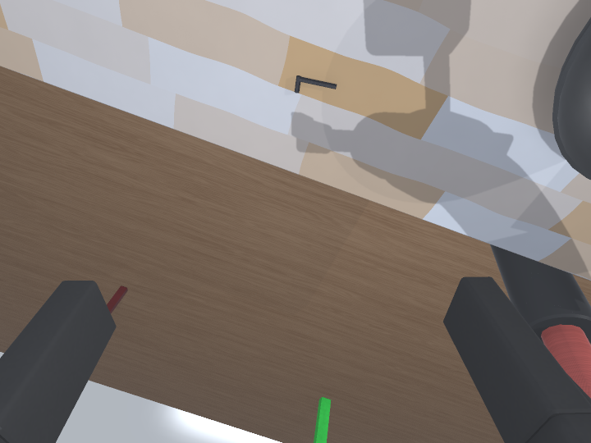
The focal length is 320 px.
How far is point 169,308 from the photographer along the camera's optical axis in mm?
2185

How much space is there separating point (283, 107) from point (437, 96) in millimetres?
147

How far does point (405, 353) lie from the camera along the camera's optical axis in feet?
6.427

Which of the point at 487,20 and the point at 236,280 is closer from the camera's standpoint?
the point at 487,20

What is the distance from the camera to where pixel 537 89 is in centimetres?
27.1

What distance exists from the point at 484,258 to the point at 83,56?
4.842ft

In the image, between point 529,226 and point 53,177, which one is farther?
point 53,177

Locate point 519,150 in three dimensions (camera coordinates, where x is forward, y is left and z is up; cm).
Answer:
(30.7, -21.7, 6.9)

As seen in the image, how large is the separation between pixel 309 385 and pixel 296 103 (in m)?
2.658

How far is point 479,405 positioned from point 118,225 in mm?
2613

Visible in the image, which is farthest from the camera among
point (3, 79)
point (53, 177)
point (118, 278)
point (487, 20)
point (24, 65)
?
point (118, 278)

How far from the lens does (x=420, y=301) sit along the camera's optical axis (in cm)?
161.1

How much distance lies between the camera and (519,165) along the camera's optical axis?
1.040 feet

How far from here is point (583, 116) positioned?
26.1cm

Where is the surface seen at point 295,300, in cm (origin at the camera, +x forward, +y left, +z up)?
(182.3, -0.2, -45.5)

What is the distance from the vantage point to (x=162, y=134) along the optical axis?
4.123 feet

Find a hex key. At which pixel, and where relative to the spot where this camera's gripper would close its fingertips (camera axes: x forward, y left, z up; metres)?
[312, 82], offset (0.208, -0.020, 0.155)

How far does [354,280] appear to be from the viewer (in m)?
1.609
